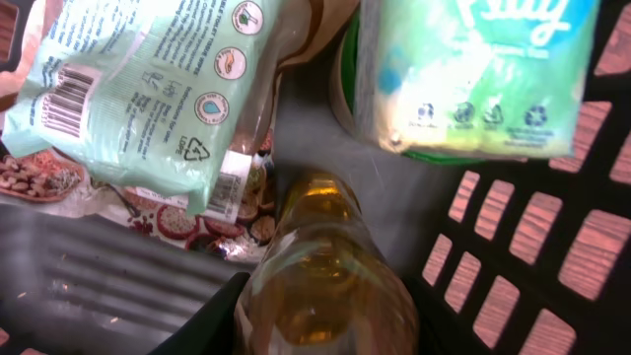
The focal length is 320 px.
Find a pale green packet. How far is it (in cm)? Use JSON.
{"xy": [148, 89], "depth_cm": 11.9}
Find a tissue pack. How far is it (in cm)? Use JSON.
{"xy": [473, 68], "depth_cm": 6.9}
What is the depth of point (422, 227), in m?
0.186
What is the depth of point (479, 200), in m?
0.151
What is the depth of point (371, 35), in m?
0.079
